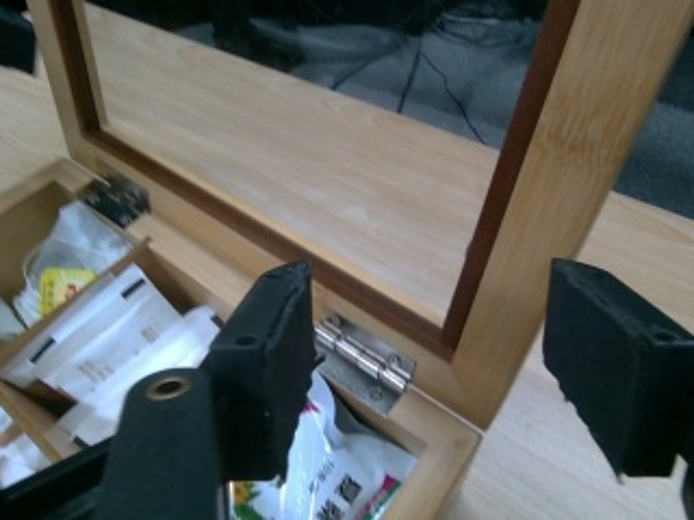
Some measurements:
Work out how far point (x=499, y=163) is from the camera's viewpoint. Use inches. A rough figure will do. about 4 inches
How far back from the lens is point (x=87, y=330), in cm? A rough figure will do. about 19 centimeters
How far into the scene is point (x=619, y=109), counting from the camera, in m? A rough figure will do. about 0.08 meters
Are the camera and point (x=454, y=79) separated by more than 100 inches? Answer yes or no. no
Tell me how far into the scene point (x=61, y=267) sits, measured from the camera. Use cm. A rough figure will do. about 22 centimeters
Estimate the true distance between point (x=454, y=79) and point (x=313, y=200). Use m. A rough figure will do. about 1.36 meters
